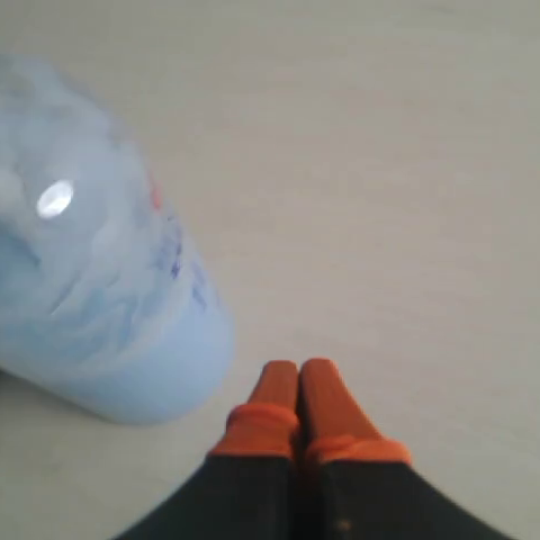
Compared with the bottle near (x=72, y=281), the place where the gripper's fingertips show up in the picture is lower.
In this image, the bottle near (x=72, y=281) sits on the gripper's left.
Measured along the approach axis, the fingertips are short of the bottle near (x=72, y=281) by 5 centimetres.
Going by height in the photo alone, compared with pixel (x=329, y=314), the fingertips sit lower.
